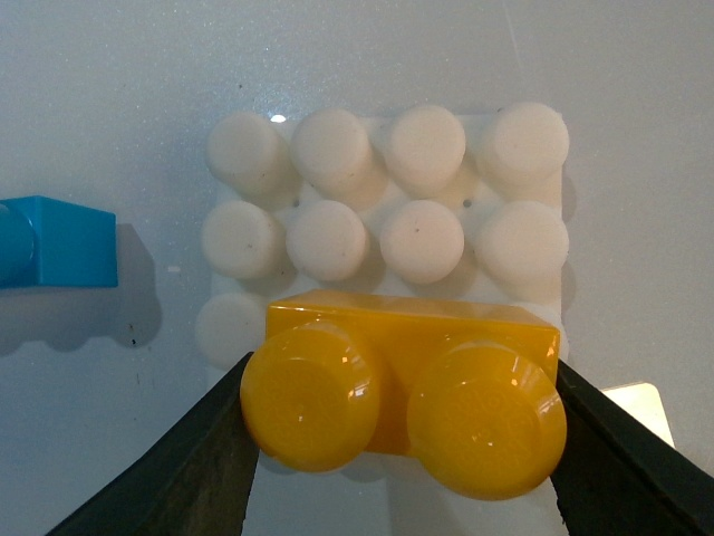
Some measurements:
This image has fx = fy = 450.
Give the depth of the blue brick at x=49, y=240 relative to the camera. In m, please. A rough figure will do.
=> The depth is 0.15 m.
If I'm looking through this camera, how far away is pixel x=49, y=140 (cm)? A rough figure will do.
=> 20 cm, roughly.
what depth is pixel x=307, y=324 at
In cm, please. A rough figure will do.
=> Looks like 9 cm.
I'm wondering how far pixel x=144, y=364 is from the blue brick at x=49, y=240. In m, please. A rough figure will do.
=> About 0.06 m.
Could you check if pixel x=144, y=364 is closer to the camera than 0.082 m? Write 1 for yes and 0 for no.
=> 0
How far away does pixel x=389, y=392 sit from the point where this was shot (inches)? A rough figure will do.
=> The camera is 4 in from pixel x=389, y=392.
